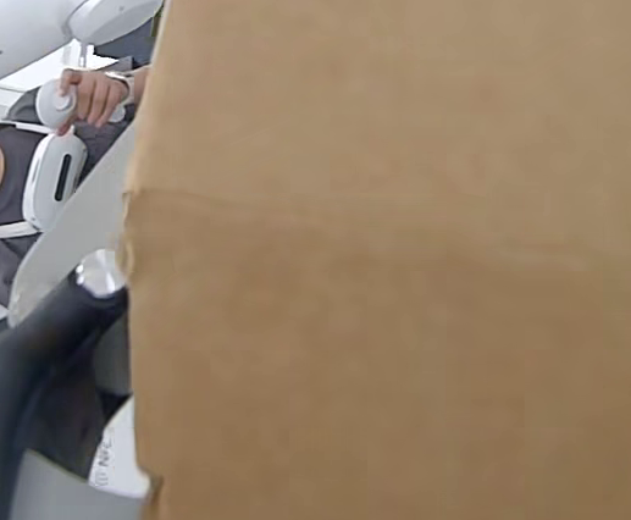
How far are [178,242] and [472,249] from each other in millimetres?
30

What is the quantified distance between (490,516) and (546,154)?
38 millimetres

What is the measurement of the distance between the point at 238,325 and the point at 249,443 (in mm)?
11

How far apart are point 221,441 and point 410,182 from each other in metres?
0.032

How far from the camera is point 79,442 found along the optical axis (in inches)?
3.00

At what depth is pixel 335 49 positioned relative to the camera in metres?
0.071

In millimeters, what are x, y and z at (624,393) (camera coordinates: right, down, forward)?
(30, 13, 67)

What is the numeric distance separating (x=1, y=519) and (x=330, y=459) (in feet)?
0.108

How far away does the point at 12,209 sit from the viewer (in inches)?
33.78

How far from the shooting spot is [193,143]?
6.1cm

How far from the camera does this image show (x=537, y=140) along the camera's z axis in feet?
0.233

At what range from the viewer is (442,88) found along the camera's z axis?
7.1cm

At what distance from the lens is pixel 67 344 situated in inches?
2.91

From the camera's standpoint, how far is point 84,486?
0.065 metres

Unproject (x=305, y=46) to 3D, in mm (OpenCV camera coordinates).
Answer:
(-1, -26, 70)

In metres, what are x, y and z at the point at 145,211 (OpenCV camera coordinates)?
(-0.017, -0.004, 0.058)

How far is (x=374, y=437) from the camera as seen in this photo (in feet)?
0.208
